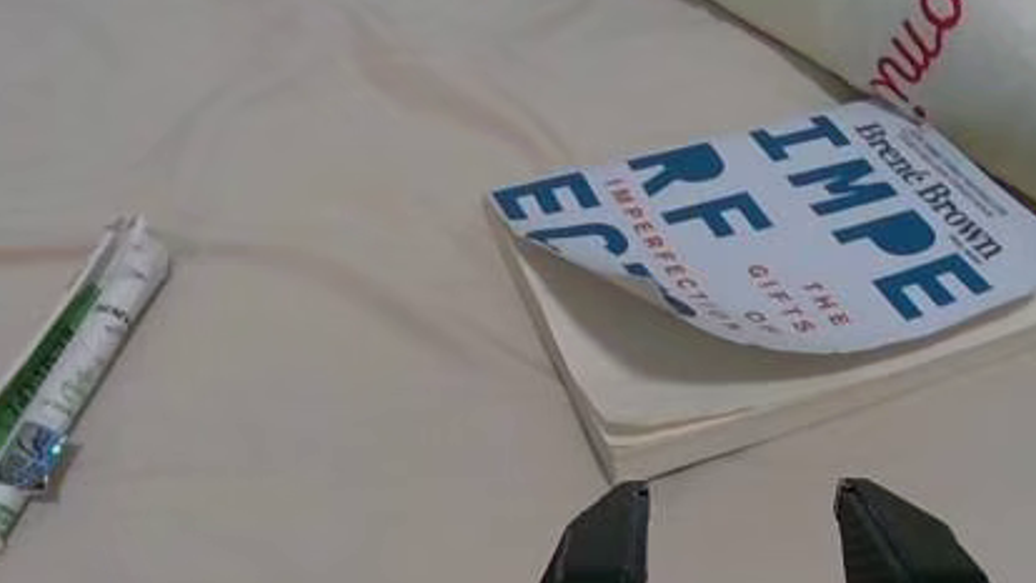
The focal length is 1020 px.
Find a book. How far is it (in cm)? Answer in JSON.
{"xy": [734, 291], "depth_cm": 38.3}
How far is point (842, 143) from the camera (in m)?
0.44
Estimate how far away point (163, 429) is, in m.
0.35
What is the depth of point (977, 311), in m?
0.39
